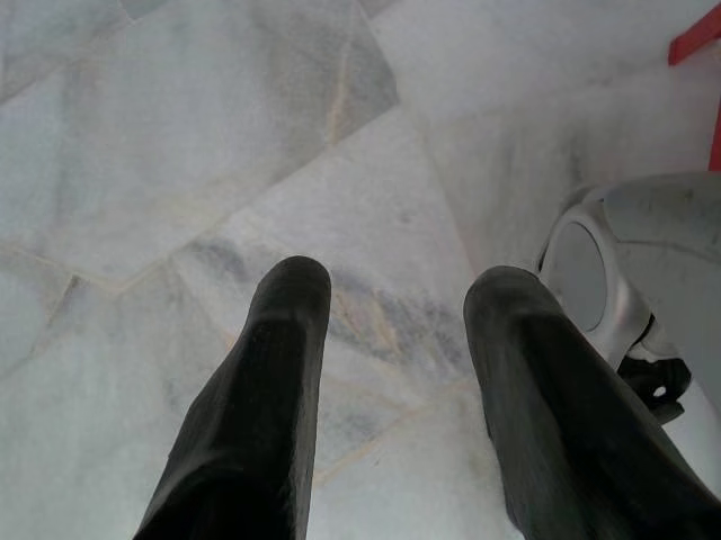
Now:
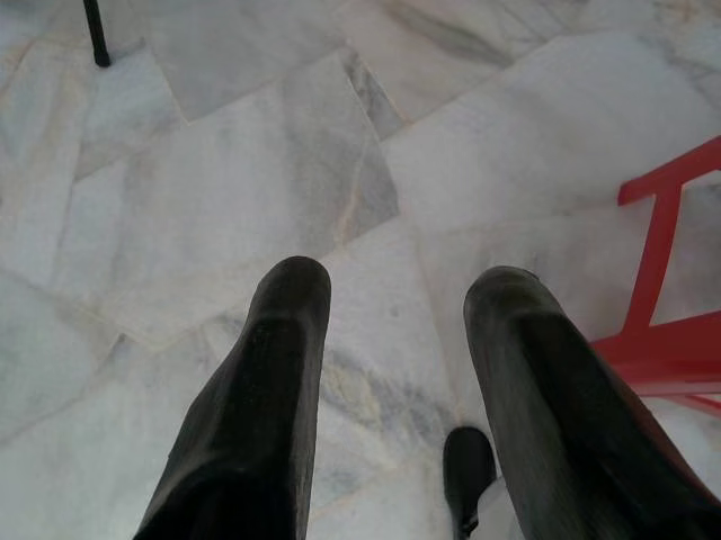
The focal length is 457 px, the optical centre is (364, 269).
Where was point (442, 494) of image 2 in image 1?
[483, 431]
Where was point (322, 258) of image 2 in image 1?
[310, 163]
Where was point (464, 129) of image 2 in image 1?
out of view
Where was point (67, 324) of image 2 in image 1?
[6, 271]
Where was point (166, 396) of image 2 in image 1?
[134, 345]
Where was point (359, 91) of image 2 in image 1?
out of view
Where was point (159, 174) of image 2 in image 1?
[103, 85]
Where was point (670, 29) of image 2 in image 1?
out of view
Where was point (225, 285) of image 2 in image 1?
[195, 206]
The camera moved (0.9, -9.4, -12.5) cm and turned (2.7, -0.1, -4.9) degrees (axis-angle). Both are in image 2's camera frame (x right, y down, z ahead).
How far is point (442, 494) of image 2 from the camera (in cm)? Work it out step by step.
Match in image 1: (483, 431)
Lens distortion: small
Corrected for the turn = (483, 431) rotated by (-2.7, 0.1, 4.9) degrees = (471, 466)
Disparity in x = 471 - 442 = 29 px
Pixels from centre = 471 - 364 = 107 px
Depth = (focal length * move right - pixels from centre * move ahead) / disparity = (457 * 0.9 - 107 * (-12.5)) / 29 = (411.3 - (-1337.5)) / 29 = 1748.8 / 29 = 60.3 cm
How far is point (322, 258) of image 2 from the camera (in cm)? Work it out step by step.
Match in image 1: (310, 163)
Lens distortion: small
Corrected for the turn = (310, 163) rotated by (-2.7, 0.1, 4.9) degrees = (320, 181)
Disparity in y = 181 - 258 = -77 px
Pixels from centre = 181 - 269 = -88 px
Depth = (focal length * move down - pixels from centre * move ahead) / disparity = (457 * (-9.4) - (-88) * (-12.5)) / (-77) = (-4295.8 - 1100) / (-77) = -5395.8 / (-77) = 70.1 cm
